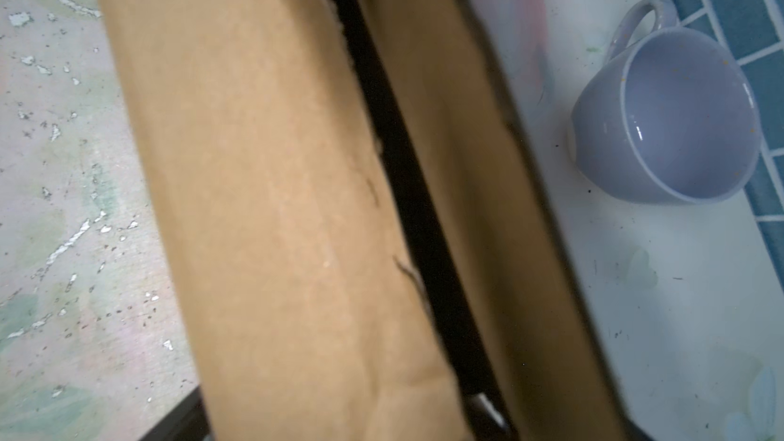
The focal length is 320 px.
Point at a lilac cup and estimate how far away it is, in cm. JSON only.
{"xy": [675, 118], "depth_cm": 26.7}
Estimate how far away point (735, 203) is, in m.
0.33
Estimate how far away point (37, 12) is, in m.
0.22
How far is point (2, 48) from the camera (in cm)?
21.5
